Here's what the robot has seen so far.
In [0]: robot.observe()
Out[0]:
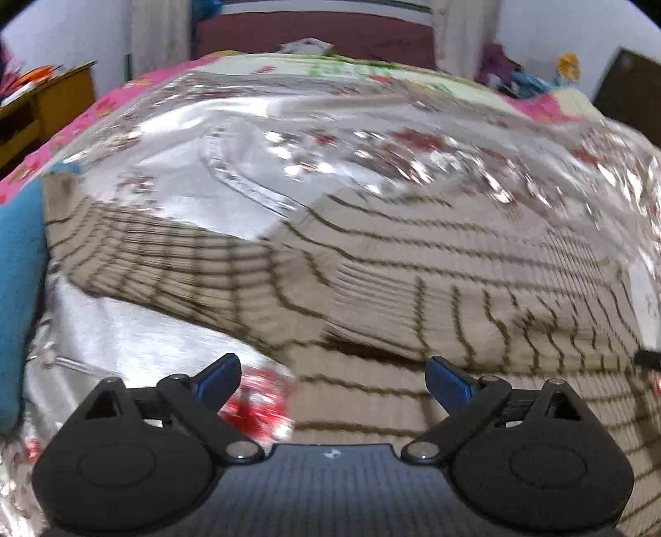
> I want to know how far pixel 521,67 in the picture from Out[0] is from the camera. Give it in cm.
131.9 centimeters.
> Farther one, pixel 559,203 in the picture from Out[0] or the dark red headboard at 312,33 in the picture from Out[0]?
The dark red headboard at 312,33 in the picture from Out[0].
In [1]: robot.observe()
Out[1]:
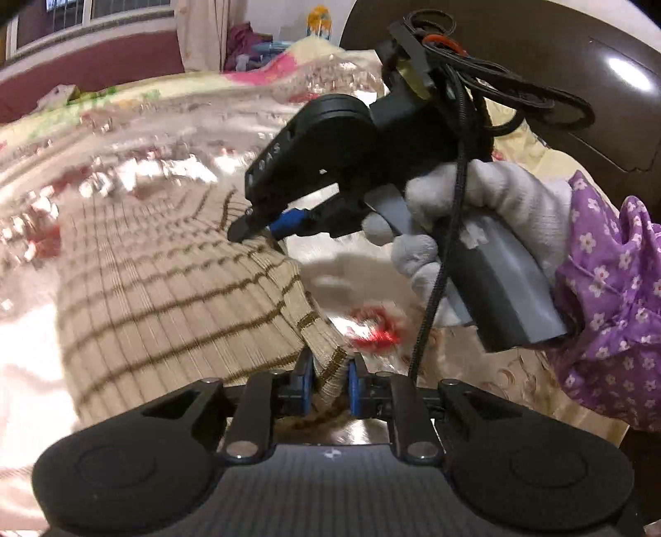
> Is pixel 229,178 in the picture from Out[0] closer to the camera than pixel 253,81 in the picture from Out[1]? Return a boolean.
True
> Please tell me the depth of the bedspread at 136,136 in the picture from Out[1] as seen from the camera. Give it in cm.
43.6 centimeters.
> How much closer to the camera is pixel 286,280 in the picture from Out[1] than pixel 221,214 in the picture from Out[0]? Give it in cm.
6.6 centimeters.
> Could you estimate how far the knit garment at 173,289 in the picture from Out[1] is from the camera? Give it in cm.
16.3 centimeters.
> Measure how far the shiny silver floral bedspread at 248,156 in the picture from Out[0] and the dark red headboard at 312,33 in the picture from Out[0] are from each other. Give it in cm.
183.1 centimeters.
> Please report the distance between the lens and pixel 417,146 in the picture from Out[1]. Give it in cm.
13.4 centimeters.
